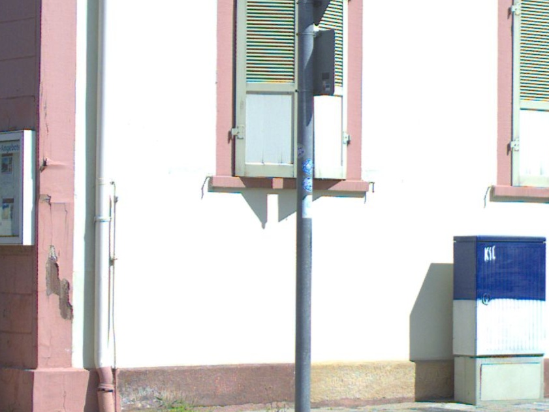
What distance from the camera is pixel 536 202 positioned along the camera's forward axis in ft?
62.6

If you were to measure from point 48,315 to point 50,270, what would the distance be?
0.32 metres

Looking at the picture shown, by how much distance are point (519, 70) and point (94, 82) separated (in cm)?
416

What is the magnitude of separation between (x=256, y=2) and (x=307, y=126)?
3.40ft

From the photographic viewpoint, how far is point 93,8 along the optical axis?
16.7 m

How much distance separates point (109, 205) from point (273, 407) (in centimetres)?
215

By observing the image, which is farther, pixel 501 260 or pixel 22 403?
pixel 501 260

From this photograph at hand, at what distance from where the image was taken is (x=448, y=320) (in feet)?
60.9

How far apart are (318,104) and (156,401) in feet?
8.72

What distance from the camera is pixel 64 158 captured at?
1660 cm

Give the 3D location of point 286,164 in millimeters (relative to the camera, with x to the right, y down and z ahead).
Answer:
(99, -318, 17494)

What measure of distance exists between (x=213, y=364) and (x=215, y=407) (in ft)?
1.09

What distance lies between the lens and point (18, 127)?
55.8 ft

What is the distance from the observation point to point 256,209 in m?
17.5

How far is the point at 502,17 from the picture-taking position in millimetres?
18886

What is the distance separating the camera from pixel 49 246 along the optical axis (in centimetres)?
1654

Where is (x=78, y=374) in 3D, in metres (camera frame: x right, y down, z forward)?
(-1.46, 1.24, 16.57)

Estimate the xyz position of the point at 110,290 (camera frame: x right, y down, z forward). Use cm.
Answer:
(-123, 63, 1674)

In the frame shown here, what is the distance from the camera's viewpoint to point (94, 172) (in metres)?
16.7

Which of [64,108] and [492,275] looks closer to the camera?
[64,108]

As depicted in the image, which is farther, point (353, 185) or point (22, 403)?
point (353, 185)
